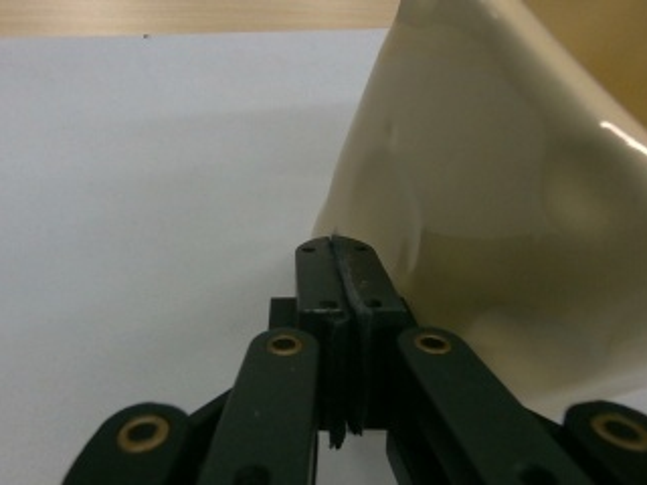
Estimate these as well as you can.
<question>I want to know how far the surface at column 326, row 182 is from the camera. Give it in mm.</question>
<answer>Its depth is about 194 mm.</answer>
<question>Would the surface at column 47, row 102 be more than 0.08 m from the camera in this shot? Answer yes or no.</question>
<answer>yes</answer>
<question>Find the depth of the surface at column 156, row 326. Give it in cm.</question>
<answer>Close to 13.9 cm.</answer>
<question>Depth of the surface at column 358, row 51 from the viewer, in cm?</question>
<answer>About 26.0 cm from the camera.</answer>
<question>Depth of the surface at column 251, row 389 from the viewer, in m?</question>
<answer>0.061 m, roughly.</answer>
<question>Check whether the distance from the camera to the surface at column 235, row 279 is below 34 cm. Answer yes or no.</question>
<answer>yes</answer>
